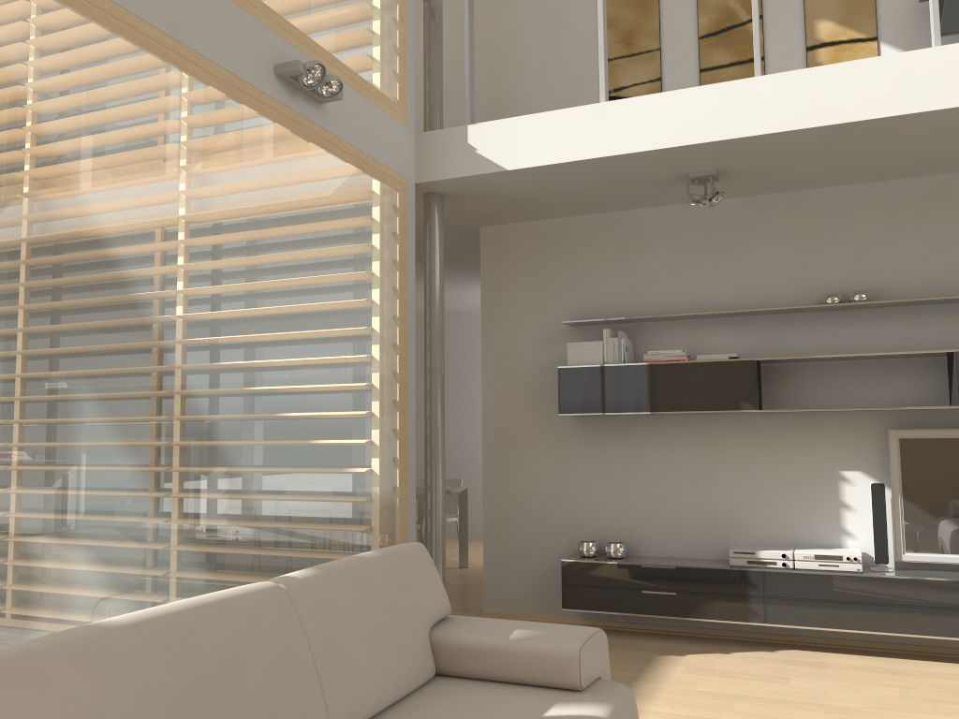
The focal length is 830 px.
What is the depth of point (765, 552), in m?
4.821
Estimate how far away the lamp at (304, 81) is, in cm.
376.3
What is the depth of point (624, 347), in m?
5.252
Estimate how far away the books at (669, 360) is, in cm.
512.6
